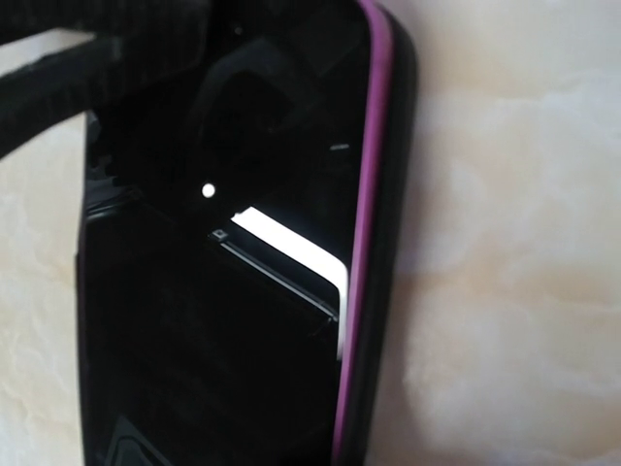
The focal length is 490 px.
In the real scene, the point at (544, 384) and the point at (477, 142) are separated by 45 mm, point to point.
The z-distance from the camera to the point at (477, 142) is 84 mm.
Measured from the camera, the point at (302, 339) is 85 mm away.
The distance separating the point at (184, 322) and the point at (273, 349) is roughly 22 mm.
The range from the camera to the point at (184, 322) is 99 mm.
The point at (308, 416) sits 87 mm from the camera.
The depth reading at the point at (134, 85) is 87 mm.
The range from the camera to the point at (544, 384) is 80 mm.
